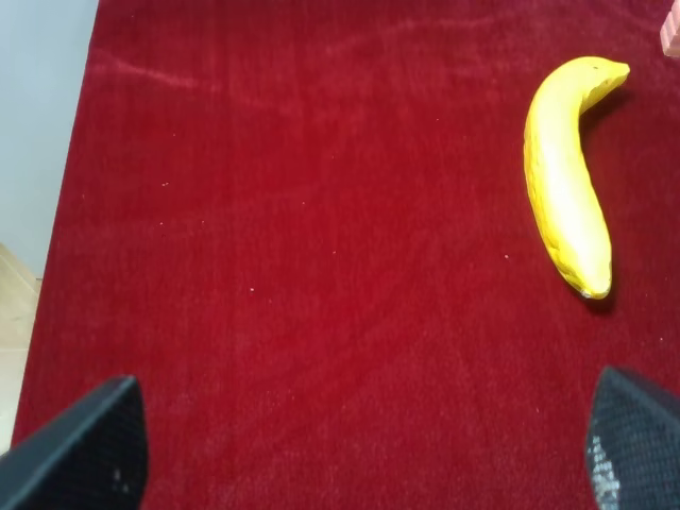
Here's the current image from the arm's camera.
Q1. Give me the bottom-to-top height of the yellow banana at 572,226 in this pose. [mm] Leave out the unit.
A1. 40

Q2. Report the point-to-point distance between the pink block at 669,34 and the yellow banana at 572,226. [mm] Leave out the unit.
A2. 210

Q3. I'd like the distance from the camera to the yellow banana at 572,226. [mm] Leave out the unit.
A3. 381

